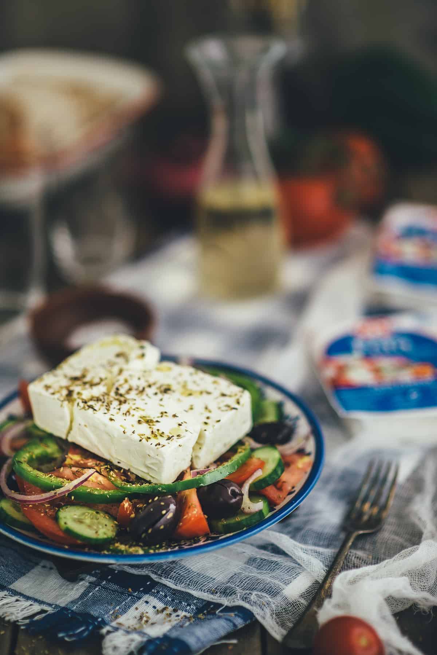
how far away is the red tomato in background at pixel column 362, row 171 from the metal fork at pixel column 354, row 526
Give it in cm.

Roughly 45.7 cm.

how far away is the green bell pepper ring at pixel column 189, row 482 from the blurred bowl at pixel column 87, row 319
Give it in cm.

Roughly 25.2 cm.

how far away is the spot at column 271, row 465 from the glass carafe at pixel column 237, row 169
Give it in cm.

Roughly 33.9 cm.

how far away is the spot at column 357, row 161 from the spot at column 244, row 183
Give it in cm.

Roughly 16.0 cm.

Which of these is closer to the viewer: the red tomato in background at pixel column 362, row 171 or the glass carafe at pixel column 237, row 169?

The glass carafe is in front.

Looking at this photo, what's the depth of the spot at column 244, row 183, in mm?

That's 817 mm.

